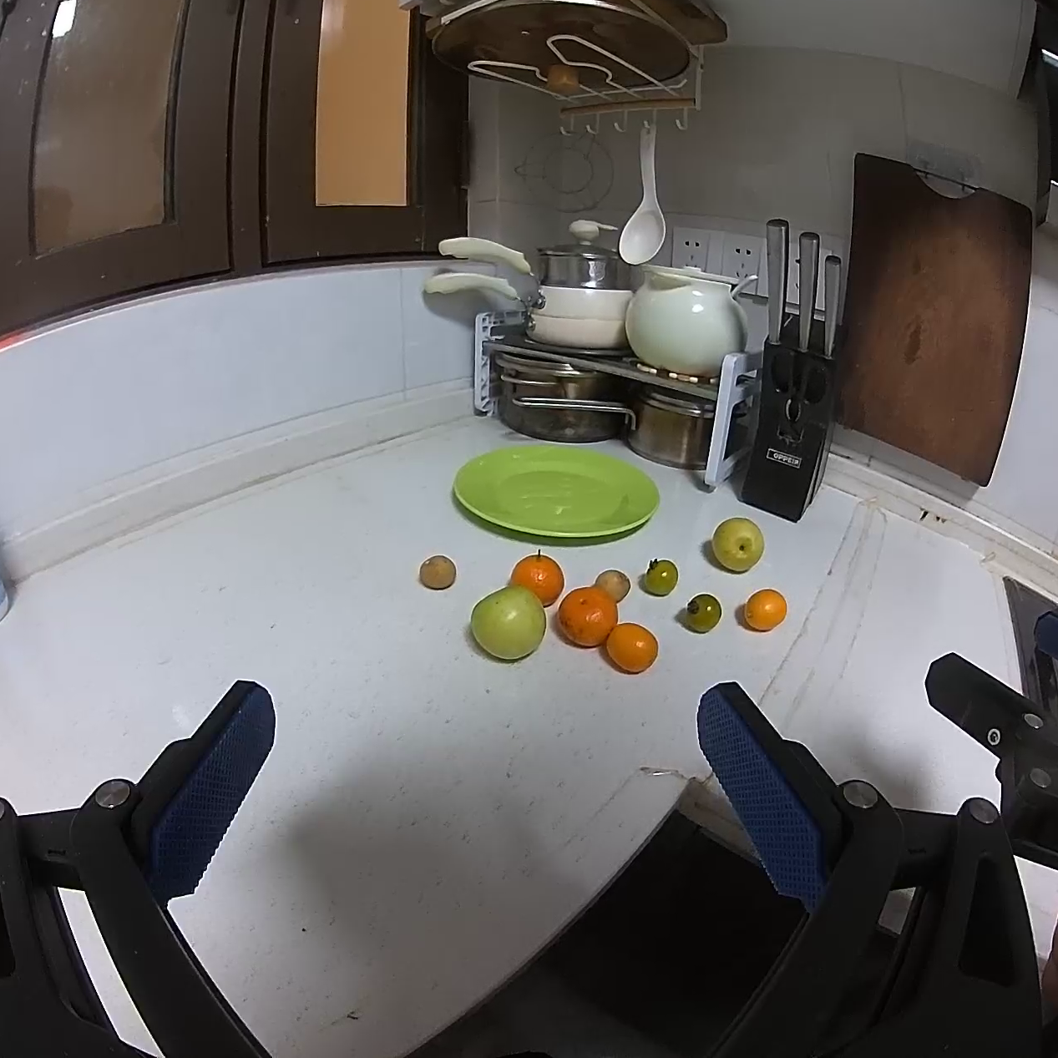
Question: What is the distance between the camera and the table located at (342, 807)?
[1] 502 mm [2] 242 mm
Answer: [2] 242 mm

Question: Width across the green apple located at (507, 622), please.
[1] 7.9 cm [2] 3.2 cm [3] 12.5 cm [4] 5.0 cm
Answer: [4] 5.0 cm

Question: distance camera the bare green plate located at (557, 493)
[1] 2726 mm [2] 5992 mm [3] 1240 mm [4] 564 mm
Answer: [4] 564 mm

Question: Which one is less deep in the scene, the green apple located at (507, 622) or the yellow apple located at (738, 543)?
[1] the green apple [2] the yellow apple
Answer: [1] the green apple

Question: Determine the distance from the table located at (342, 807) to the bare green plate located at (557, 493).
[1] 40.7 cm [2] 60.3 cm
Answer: [1] 40.7 cm

